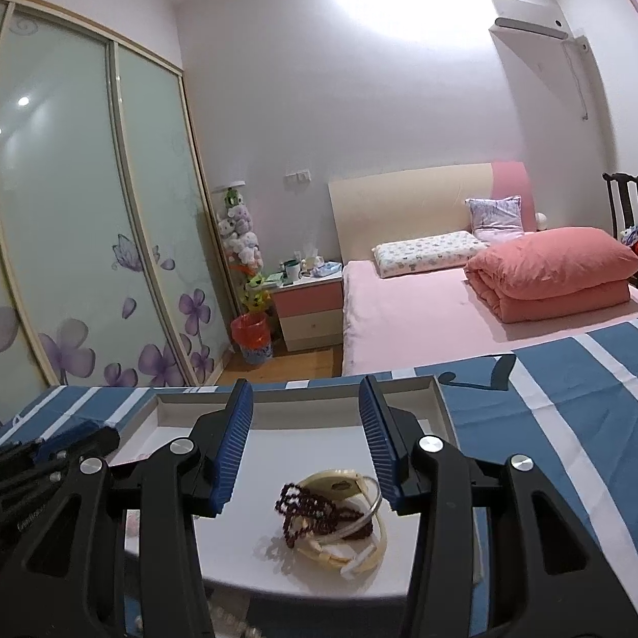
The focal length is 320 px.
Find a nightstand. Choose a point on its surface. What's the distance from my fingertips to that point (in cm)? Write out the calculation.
Where the fingertips would meet: pixel (309, 393), depth ≈ 12.9 cm
Nightstand: pixel (308, 305), depth ≈ 193.5 cm
Forward = object depth − fingertip depth = 193.5 − 12.9 = 180.6 cm
Right of the fingertips ≈ 0.7 cm
Down from the fingertips ≈ -4.2 cm
Straight-line distance = √(forward² + right² + down²) = √(180.6² + 0.7² + (-4.2)²) = 180.7 cm
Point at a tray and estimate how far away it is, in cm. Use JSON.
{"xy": [305, 432], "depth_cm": 28.9}
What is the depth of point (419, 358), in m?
0.91
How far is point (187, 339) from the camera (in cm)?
168.7
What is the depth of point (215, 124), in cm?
194.7
